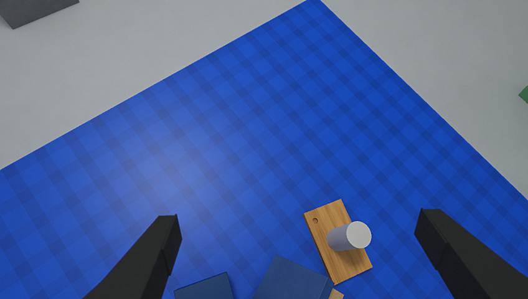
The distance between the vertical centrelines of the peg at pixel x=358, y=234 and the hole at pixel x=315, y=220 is 0.036 m.
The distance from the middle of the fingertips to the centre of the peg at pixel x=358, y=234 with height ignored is 0.123 m.
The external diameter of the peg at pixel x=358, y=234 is 0.028 m.
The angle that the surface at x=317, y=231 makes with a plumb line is 90°.
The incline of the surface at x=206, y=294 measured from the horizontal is 0°.
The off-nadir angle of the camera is 23°.
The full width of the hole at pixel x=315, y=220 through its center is 0.007 m.
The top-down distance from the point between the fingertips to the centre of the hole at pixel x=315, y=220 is 0.102 m.
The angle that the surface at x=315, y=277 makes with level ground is 49°.
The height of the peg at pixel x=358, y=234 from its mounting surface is 0.065 m.
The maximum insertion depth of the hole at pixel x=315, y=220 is 0.004 m.
